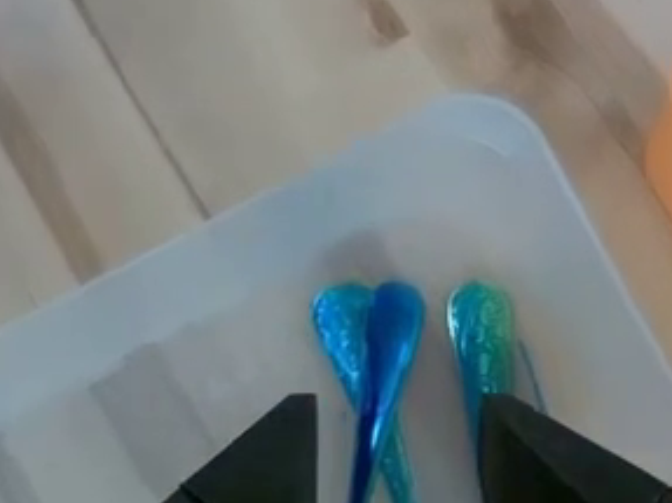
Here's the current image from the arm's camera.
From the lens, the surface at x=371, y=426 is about 22.3 cm away.
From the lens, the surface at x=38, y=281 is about 24.1 cm away.
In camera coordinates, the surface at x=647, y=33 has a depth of 24.6 cm.
